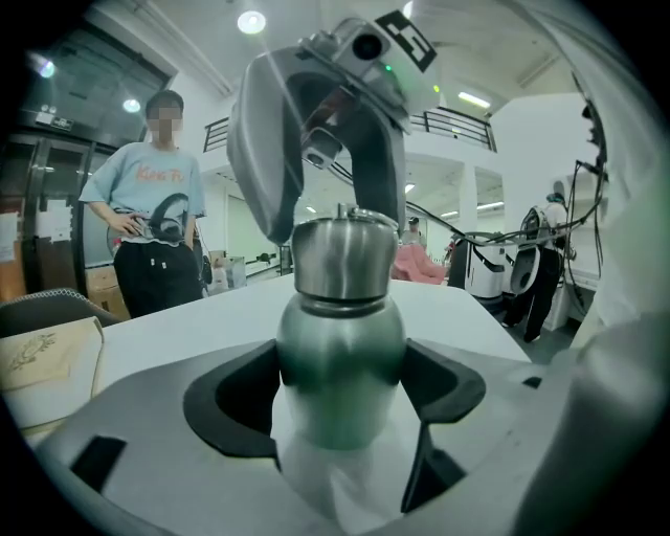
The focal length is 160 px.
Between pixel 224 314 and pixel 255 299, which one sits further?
pixel 255 299

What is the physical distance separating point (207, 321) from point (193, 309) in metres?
0.08

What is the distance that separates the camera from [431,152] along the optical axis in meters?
2.06

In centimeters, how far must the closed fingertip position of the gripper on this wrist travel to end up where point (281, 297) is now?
26.8

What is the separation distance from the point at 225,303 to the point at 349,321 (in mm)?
325

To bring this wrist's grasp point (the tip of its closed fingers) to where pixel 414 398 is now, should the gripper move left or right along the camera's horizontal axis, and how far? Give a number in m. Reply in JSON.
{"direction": "right", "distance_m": 0.040}

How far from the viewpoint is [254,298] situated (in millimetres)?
322

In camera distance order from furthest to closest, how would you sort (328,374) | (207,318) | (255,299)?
(255,299), (207,318), (328,374)

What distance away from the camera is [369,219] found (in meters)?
0.07

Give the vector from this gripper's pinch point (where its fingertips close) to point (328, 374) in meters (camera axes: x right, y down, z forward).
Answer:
(-0.013, -0.001, -0.043)

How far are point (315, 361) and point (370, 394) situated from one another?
0.04 m

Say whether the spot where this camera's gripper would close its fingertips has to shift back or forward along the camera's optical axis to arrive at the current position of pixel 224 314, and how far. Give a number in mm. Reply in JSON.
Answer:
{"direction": "forward", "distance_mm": 126}

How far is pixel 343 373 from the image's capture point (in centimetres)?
6.7

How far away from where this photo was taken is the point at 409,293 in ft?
1.22

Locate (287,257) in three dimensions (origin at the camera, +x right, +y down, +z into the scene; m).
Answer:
(-1.487, -0.223, 4.478)

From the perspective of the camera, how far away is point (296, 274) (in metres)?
0.08

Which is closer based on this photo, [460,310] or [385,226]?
[385,226]

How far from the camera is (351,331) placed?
0.231ft

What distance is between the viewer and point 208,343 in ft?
0.50

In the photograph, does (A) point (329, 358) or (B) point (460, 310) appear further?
(B) point (460, 310)

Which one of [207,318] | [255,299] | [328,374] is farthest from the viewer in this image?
[255,299]

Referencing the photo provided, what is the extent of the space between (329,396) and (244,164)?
0.11m

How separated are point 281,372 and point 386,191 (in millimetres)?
130

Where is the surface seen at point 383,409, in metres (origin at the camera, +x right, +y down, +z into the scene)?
(0.030, 0.095, 0.080)

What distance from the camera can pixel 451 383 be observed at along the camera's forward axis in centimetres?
5.1

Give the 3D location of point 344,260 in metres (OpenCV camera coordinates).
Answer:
(0.003, -0.002, 0.070)

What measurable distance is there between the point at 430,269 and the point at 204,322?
2153 mm
